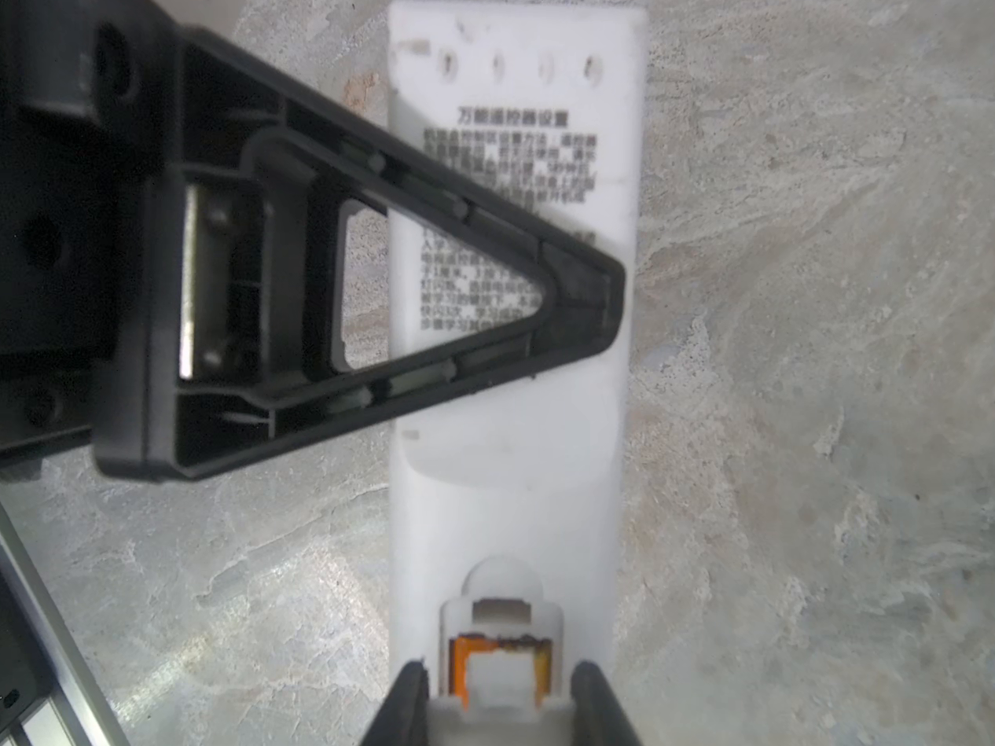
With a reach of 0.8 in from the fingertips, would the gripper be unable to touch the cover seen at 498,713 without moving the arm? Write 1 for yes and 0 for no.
0

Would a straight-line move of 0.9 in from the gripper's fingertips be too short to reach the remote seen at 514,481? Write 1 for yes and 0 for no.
1

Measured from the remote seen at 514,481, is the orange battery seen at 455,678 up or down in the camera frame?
down

